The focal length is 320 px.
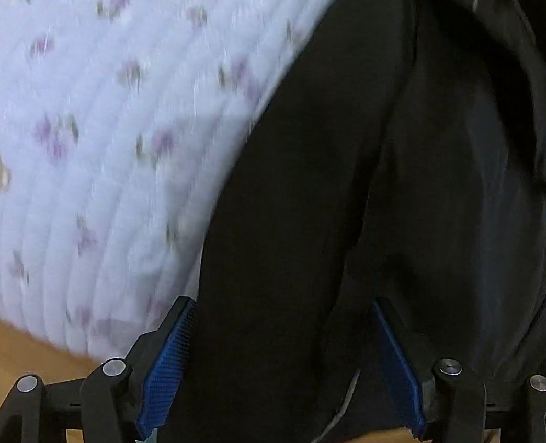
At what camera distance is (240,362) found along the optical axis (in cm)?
11.2

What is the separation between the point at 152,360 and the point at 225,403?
0.05 m

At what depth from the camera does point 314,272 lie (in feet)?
0.38

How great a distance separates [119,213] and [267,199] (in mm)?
57

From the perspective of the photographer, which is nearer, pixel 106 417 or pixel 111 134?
pixel 106 417

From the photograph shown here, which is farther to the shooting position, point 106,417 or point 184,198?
point 184,198

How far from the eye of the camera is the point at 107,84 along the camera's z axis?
0.348ft

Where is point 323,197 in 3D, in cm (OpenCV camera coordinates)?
(1.9, -0.9, 11.8)

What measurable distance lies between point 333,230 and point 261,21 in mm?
98

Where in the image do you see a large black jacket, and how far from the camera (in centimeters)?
(425, 154), 12.6 centimeters

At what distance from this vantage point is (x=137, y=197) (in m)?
0.11

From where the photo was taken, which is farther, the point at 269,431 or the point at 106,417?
the point at 269,431

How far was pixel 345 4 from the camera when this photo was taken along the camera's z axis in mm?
120

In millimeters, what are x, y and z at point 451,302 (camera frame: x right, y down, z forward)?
(84, 39, 132)

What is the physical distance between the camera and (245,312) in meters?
0.11

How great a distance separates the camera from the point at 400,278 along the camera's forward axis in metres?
0.13

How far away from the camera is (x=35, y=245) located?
0.331 feet

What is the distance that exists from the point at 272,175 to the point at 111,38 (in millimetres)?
90
